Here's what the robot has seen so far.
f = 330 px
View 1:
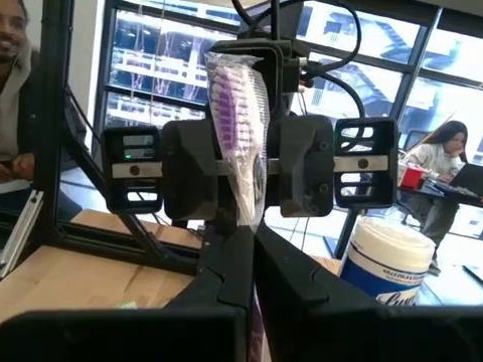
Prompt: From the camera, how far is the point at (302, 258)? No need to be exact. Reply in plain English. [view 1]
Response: Close to 8 cm.

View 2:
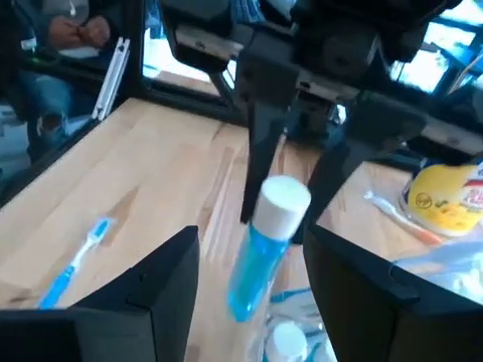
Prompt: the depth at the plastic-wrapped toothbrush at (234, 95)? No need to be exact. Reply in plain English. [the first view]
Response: Approximately 10 cm.

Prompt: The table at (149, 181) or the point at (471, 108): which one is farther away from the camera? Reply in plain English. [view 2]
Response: The table at (149, 181) is farther.

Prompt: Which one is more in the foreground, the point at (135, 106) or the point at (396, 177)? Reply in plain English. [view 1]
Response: The point at (396, 177) is the nearer one.

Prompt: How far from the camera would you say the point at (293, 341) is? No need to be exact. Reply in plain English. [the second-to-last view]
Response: Approximately 7 cm.

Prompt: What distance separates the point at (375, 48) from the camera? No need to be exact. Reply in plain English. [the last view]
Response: Estimated at 15 cm.

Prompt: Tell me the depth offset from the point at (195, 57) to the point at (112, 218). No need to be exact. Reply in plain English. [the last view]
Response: The gap is 19 cm.

